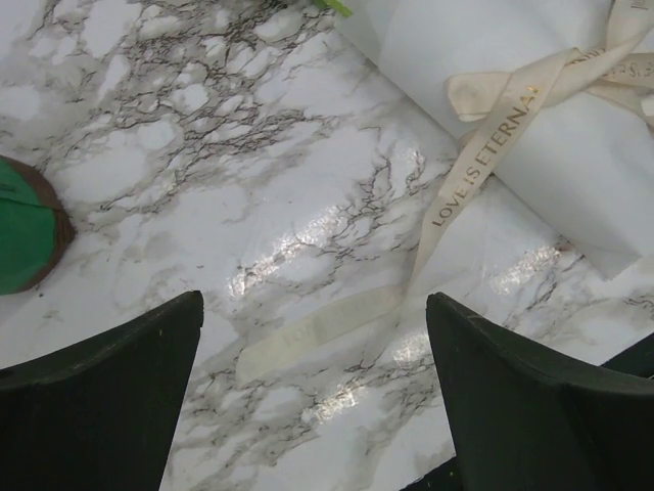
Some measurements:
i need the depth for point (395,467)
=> Estimated at 318 mm.
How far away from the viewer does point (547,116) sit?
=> Close to 254 mm.
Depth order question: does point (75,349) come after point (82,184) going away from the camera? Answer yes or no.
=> no
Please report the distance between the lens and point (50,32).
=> 338 mm or so.
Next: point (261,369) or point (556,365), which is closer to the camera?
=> It's point (556,365).
